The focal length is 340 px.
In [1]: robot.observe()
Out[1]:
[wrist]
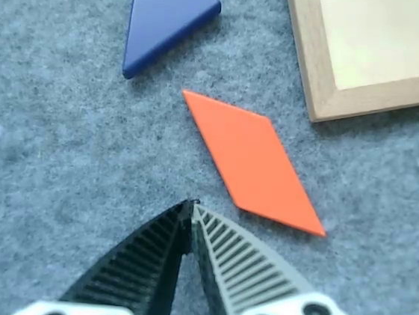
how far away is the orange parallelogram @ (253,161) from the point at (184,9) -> 6.2 cm
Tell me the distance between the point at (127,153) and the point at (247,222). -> 5.5 cm
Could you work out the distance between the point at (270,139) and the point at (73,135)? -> 7.8 cm
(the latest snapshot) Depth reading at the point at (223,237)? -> 10.2 cm
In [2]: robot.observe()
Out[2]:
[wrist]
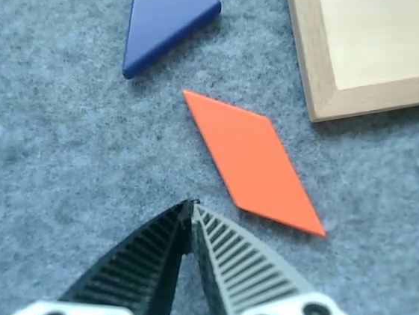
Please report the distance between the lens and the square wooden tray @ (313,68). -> 12.4 cm
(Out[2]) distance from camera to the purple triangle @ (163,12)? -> 12.7 cm
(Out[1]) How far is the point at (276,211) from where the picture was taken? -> 12.1 cm
